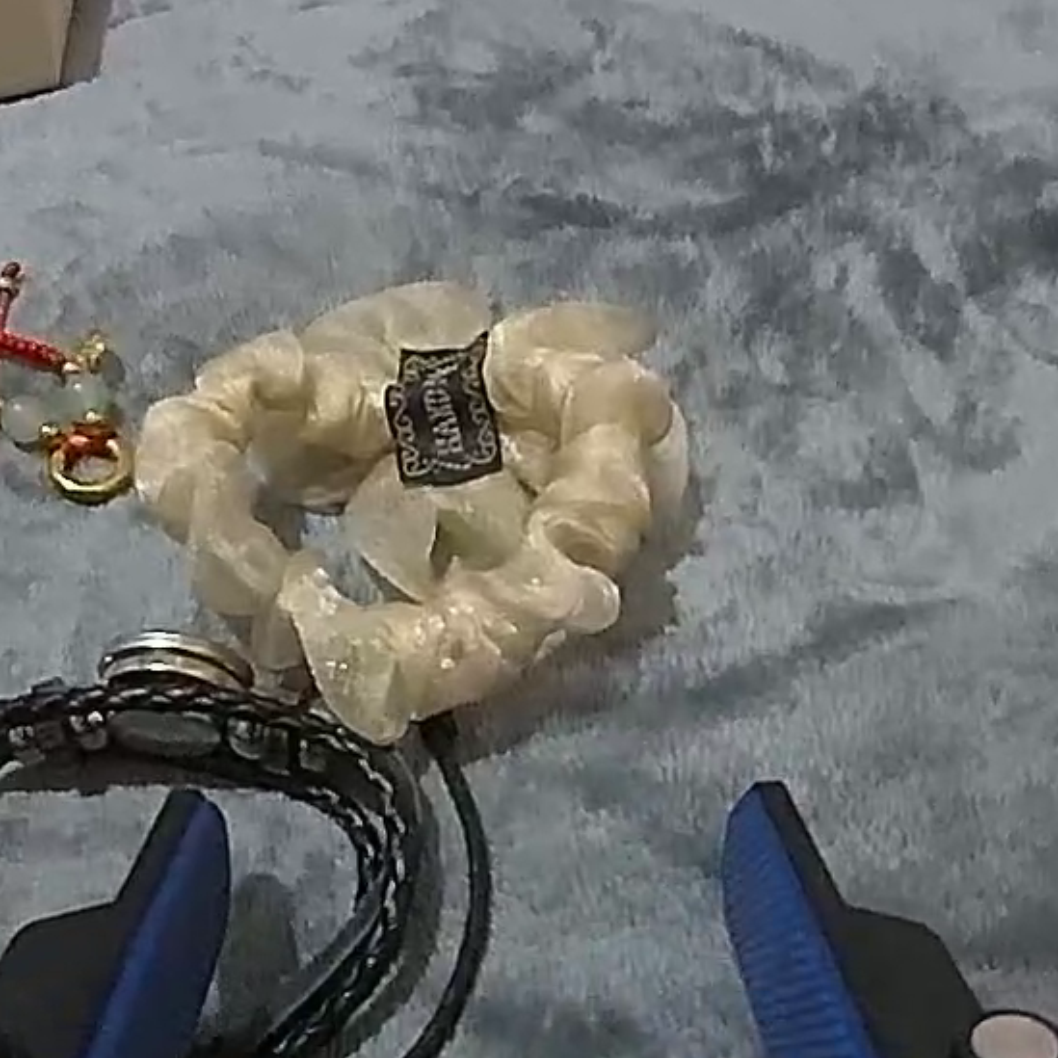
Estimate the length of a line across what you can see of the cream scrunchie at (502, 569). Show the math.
True size ≈ 6.4 cm
Edge pixels: (200, 601), (656, 373)
Apparent size = √((656 - 200)² + (601 - 373)²) = 510 px
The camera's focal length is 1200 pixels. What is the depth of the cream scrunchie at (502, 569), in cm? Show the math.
Depth = focal length · true size / apparent size = 1200 · 6.4 / 510 = 15.1 cm
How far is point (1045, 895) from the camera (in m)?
0.122
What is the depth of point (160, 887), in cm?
9.8
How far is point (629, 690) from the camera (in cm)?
14.8
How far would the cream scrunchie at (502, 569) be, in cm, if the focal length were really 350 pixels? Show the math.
Depth = focal length · true size / apparent size = 350 · 6.4 / 510 = 4.4 cm
